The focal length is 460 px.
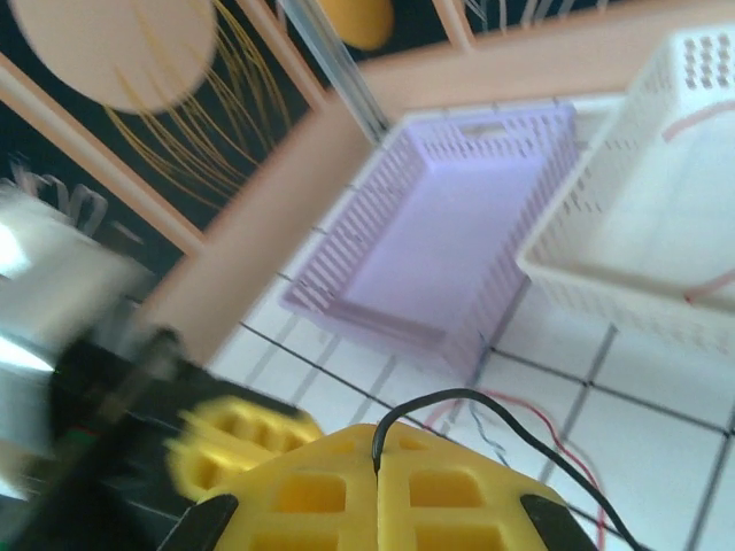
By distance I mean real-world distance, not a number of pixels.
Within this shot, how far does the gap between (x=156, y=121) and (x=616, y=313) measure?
0.644 m

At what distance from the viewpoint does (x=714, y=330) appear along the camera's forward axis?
30.8 cm

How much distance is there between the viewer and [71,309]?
10.8 centimetres

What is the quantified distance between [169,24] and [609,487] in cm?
76.7

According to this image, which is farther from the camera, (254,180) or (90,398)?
(254,180)

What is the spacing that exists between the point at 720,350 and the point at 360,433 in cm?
36.4

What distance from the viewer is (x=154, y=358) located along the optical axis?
0.580 ft

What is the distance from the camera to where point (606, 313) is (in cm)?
39.2

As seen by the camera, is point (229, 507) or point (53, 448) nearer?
point (229, 507)

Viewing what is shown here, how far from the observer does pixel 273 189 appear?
31.80 inches

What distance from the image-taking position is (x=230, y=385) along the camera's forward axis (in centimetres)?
16.6

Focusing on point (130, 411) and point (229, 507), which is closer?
point (229, 507)

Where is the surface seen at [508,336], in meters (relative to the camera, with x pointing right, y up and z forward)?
(0.143, -0.057, 0.460)

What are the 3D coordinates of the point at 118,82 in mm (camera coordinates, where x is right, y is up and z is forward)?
(-341, 273, 617)

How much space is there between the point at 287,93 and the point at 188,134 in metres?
0.197

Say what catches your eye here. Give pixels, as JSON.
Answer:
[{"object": "black cable", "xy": [482, 400]}]

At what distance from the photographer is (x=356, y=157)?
91.8 centimetres

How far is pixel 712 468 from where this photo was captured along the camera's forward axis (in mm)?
313
